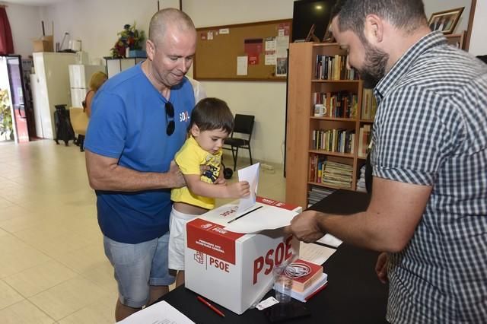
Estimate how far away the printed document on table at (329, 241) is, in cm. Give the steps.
Endpoints: (316, 241), (342, 242)
True size ~ 11.5 cm
Size in the image = sqrt((342 - 316)**2 + (242 - 241)**2) = 26 px
Focal length ~ 360 px
Distance from the camera = focal length * true size / size in the image = 360 * 11.5 / 26 = 159.2 cm
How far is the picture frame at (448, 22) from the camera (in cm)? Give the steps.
Endpoints: (428, 21), (462, 14)
True size ~ 30.1 cm
Size in the image = sqrt((462 - 428)**2 + (21 - 14)**2) = 35 px
Distance from the camera = focal length * true size / size in the image = 360 * 30.1 / 35 = 309.6 cm
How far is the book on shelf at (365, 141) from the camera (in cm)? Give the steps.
Endpoints: (365, 124), (363, 158)
True size ~ 35.0 cm
Size in the image = sqrt((365 - 363)**2 + (158 - 124)**2) = 34 px
Distance from the camera = focal length * true size / size in the image = 360 * 35.0 / 34 = 370.6 cm
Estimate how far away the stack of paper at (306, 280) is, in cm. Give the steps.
Endpoints: (305, 260), (305, 302)
True size ~ 13.8 cm
Size in the image = 302 - 260 = 42 px
Distance from the camera = focal length * true size / size in the image = 360 * 13.8 / 42 = 118.3 cm
